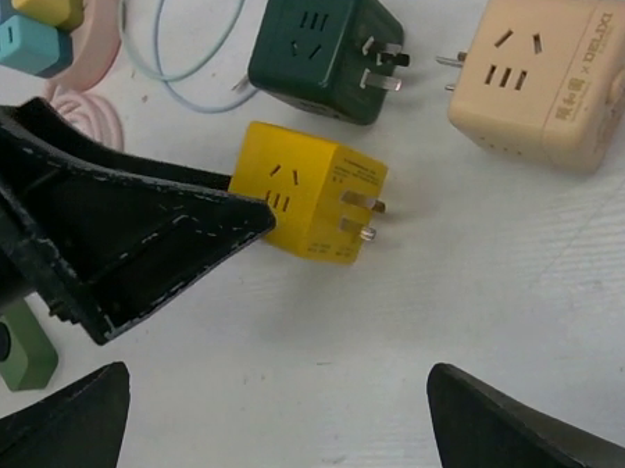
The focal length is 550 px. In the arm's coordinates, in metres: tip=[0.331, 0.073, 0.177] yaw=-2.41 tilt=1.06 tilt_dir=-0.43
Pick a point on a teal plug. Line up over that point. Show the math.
Teal plug: pixel (27, 45)
Spot straight below the gripper: (468, 357)
Gap right in the picture ≈ -0.290 m
Gap up in the picture ≈ 0.226 m
Picture right, in the arm's axes = (cos(yaw), sin(yaw)) = (cos(-2.41), sin(-2.41)) = (-0.744, -0.668)
Picture up, in the arm's axes = (-sin(yaw), cos(yaw)) = (0.668, -0.744)
Move = gap right × picture right + gap up × picture up = -0.290 × (-0.744, -0.668) + 0.226 × (0.668, -0.744) = (0.367, 0.026) m
New position = tip + move = (0.331, 0.073) + (0.367, 0.026) = (0.698, 0.099) m
Length of the move = √(0.367² + 0.026²) = 0.368 m
Lined up before the move (within 0.02 m)? 0.368 ≥ 0.02, so no
